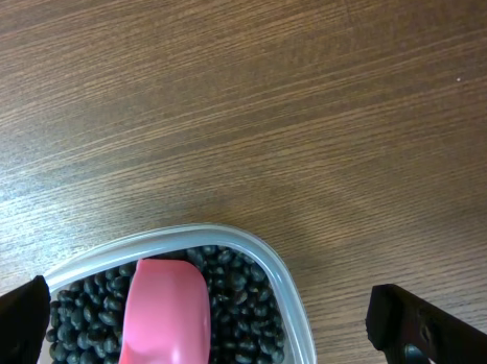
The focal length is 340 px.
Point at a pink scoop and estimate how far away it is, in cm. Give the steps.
Location: (167, 312)
Opposite edges: (125, 311), (209, 311)
Size in pixels = 209 − 125 = 84 px
True size ≈ 4.5 cm
Distance from the camera = focal length × true size / size in pixels = 340 × 4.5 / 84 = 18.2 cm
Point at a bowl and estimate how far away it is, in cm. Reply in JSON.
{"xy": [151, 243], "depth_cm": 17.6}
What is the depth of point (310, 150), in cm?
23.4
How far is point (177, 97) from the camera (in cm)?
24.7
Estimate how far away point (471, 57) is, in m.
0.219
